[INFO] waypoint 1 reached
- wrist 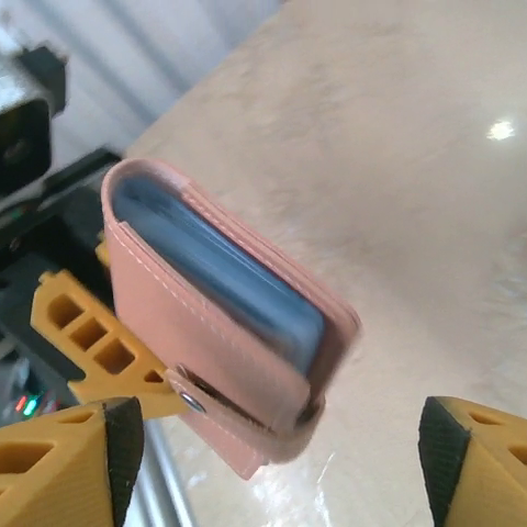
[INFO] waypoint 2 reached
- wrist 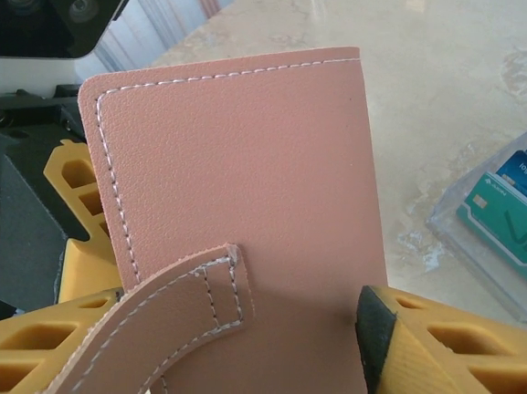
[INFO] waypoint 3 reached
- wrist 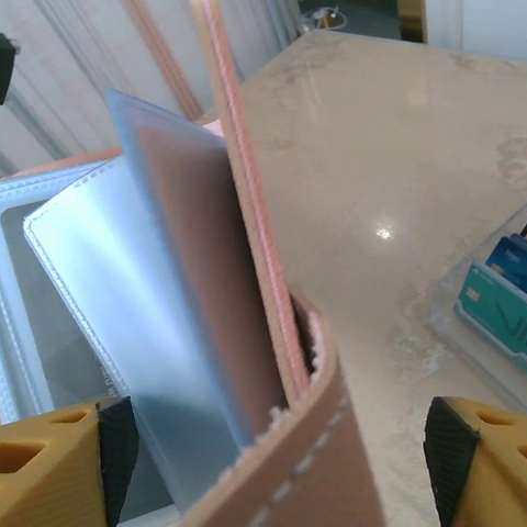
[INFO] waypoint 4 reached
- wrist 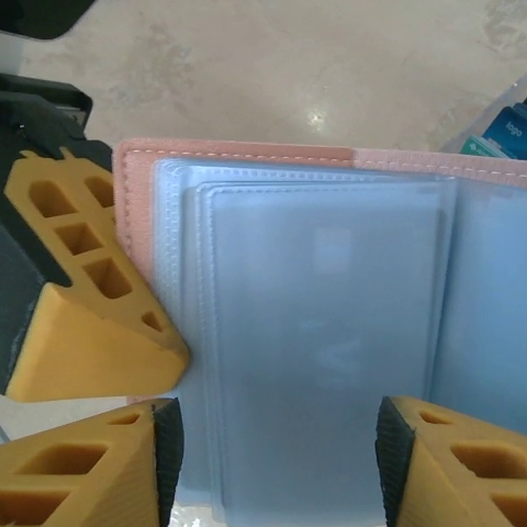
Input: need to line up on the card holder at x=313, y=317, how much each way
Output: 0.8 cm to the right / 1.4 cm up
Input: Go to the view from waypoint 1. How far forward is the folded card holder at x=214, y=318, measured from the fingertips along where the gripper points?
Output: 1.0 cm
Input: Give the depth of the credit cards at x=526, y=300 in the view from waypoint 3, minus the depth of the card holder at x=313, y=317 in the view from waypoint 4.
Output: 19.7 cm
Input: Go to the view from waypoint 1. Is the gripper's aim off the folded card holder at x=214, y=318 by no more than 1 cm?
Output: no
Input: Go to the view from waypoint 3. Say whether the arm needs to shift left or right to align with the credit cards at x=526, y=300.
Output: right
